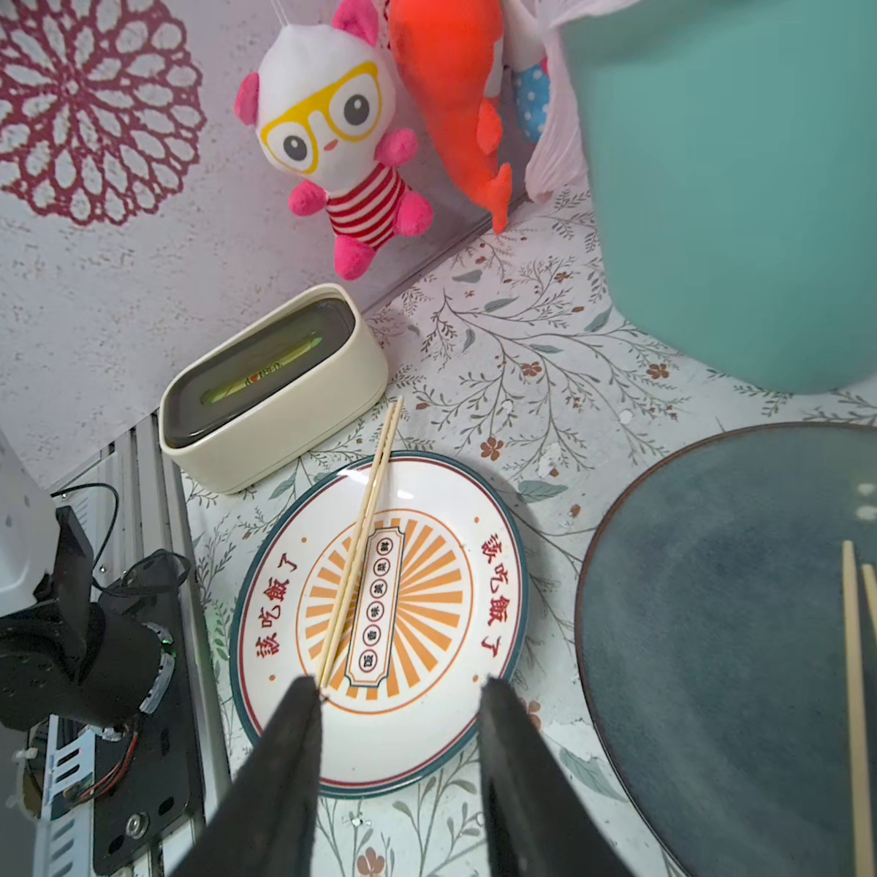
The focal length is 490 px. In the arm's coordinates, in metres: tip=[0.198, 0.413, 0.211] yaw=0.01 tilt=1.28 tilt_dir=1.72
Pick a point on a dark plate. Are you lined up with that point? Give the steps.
Dark plate: at (729, 609)
Spot straight below the gripper: (565, 846)
Gap right in the image ≈ 0.098 m
Gap up in the image ≈ 0.081 m
Image right, in the arm's axes = (cos(yaw), sin(yaw)) = (cos(0.01), sin(0.01)) = (1.000, 0.010)
Image up, in the arm's axes = (-sin(yaw), cos(yaw)) = (-0.010, 1.000)
Move = gap right × image right + gap up × image up = 0.098 × (1.000, 0.010) + 0.081 × (-0.010, 1.000) = (0.097, 0.082) m
New position = tip + move = (0.198, 0.413) + (0.097, 0.082) = (0.295, 0.495) m
Distance to move = √(0.097² + 0.082²) = 0.127 m
Lined up (within 0.02 m)? 0.127 ≥ 0.02, so no
